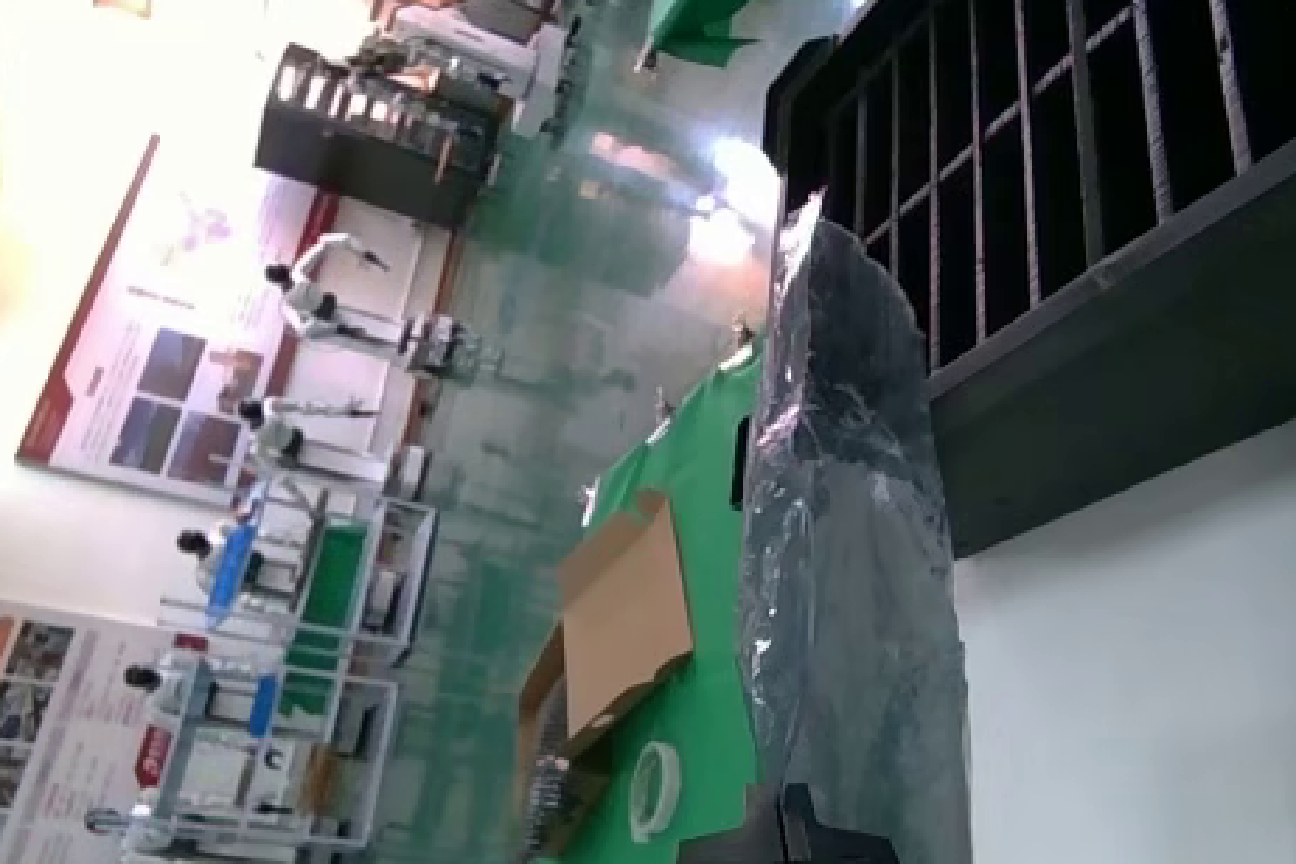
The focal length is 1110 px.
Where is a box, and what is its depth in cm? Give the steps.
Pixel: (621, 635)
Opposite edges: (569, 784), (663, 496)
Size in pixels = √((663 − 569)² + (784 − 496)²) = 303 px
True size ≈ 33.6 cm
Depth = focal length × true size / size in pixels = 1110 × 33.6 / 303 = 123.1 cm
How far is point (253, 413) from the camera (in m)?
6.894
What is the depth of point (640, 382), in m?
3.925
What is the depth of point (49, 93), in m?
7.592
